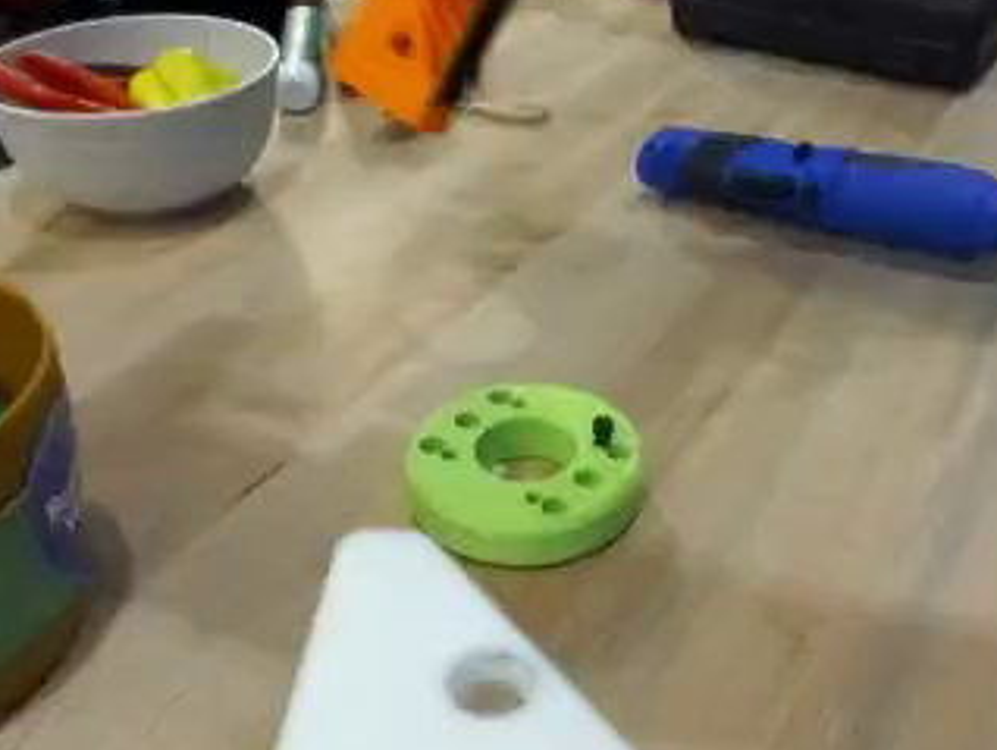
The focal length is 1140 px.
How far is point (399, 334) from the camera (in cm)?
52.2
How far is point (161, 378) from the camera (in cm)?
49.1
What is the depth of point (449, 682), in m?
0.134
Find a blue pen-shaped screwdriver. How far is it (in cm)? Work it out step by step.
Position in the image: (829, 189)
Edges: (843, 236), (858, 153)
Apparent size = sqrt((858 - 843)^2 + (236 - 153)^2) = 84 px
Actual size ≈ 4.2 cm
Depth = focal length * actual size / apparent size = 1140 * 4.2 / 84 = 57.0 cm
